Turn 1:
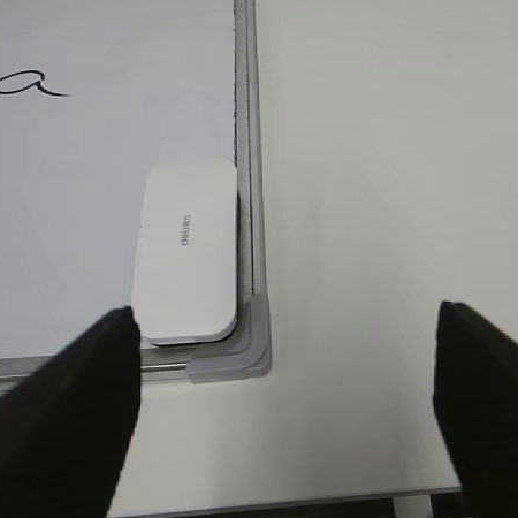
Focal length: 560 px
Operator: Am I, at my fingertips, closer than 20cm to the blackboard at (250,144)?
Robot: Nope
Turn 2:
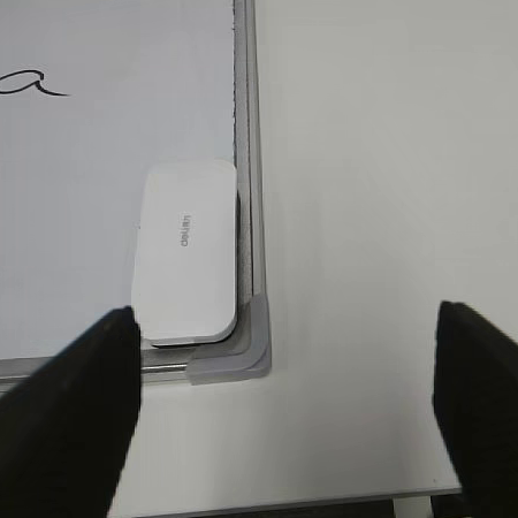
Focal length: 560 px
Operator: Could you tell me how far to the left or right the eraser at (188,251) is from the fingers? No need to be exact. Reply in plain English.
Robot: Lining my fingers up with the eraser at (188,251) takes a sideways move of 5cm left.
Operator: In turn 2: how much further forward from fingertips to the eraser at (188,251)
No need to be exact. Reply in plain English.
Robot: Depth-wise, along the approach, the eraser at (188,251) lies in front of the fingers by 20cm.
